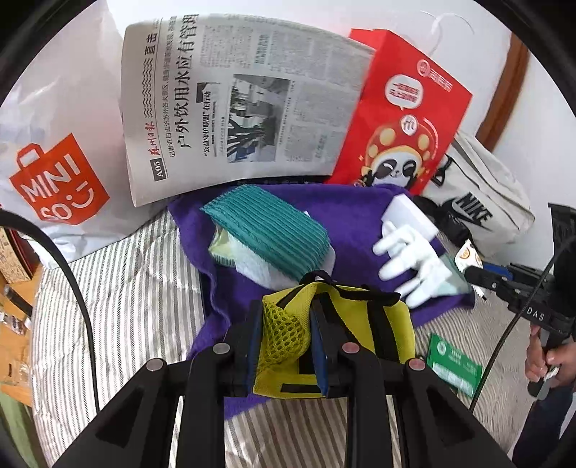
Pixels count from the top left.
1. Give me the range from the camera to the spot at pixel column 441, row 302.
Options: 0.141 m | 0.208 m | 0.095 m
0.208 m
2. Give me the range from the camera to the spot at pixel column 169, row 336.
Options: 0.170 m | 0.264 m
0.170 m
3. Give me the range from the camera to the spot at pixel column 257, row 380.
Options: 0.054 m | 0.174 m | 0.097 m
0.097 m
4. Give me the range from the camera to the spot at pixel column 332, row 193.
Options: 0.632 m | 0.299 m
0.299 m
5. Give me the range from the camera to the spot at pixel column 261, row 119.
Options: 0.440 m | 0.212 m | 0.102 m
0.212 m
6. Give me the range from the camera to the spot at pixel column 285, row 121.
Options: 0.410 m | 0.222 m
0.222 m
